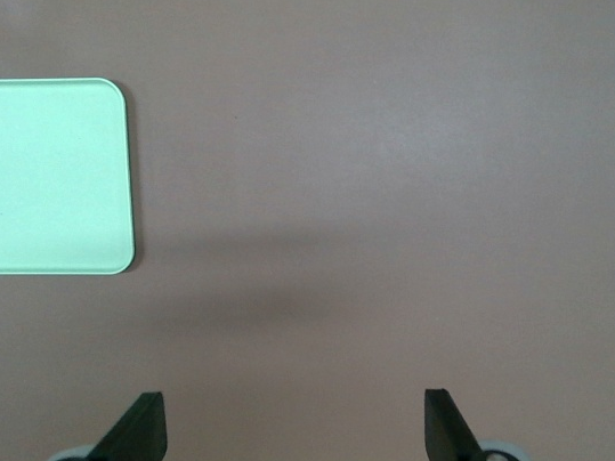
- Camera-to-pixel 604,114 range? Use metres. Reply in plain English.
- Estimated at 0.556 m.
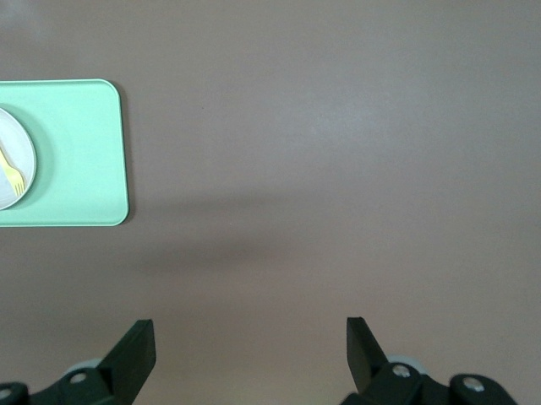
- Camera-to-pixel 274,51 range? Use metres. Reply in plain English.
- Estimated at 0.562 m.
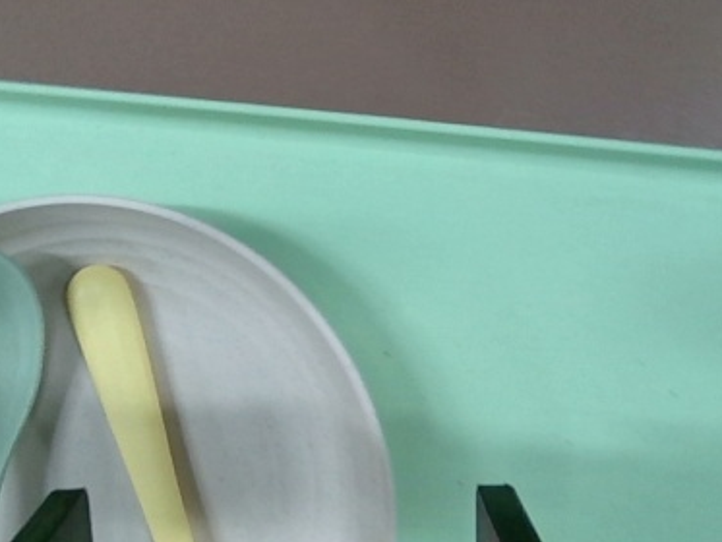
- Camera-to-pixel 653,165 range? Use metres. Reply in plain English.
- Estimated at 0.243 m.
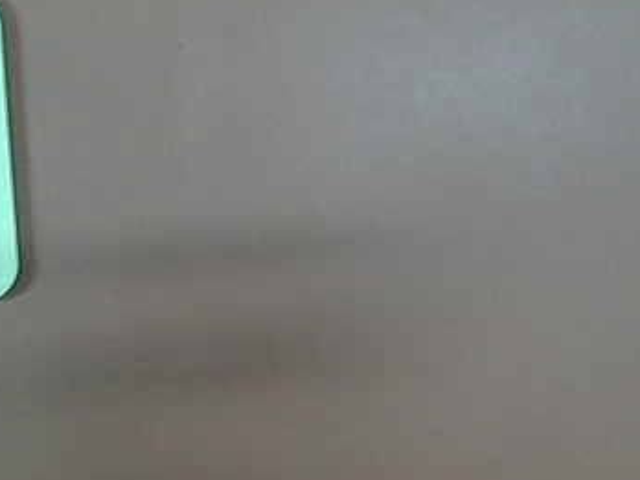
- Camera-to-pixel 124,181 range? Use metres. Reply in plain English.
- Estimated at 0.604 m.
